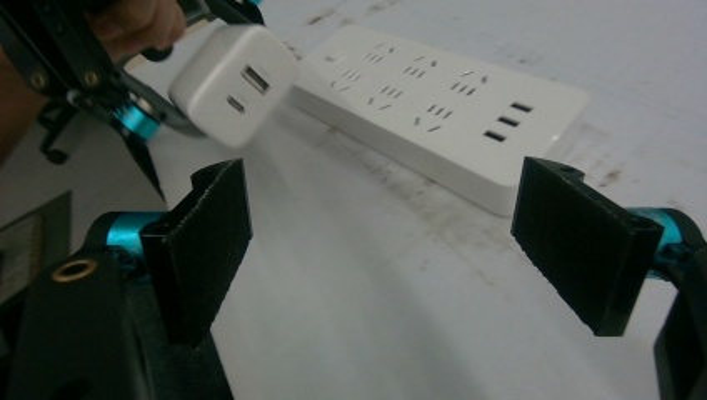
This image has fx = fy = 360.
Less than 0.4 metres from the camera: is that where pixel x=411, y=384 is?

yes

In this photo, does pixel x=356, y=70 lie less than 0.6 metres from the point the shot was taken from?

yes

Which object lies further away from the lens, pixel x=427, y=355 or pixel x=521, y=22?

Between pixel x=427, y=355 and pixel x=521, y=22, the more distant from the lens is pixel x=521, y=22.

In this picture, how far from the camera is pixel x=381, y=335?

In this image, the depth of pixel x=381, y=335 is roughly 0.187 metres.

